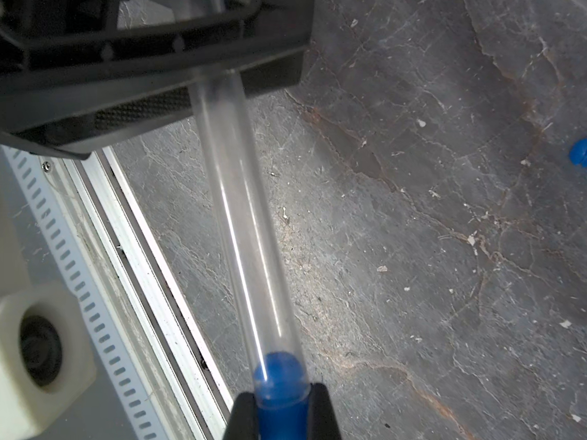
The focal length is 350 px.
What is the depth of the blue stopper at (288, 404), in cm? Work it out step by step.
Actual size ≈ 1.3 cm
Edges: (257, 407), (307, 403)
Size in the image = sqrt((307 - 257)^2 + (407 - 403)^2) = 50 px
Depth = focal length * actual size / size in the image = 350 * 1.3 / 50 = 9.1 cm
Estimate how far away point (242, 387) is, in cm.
28.7
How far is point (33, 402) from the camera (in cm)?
7.4
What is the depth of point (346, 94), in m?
0.223
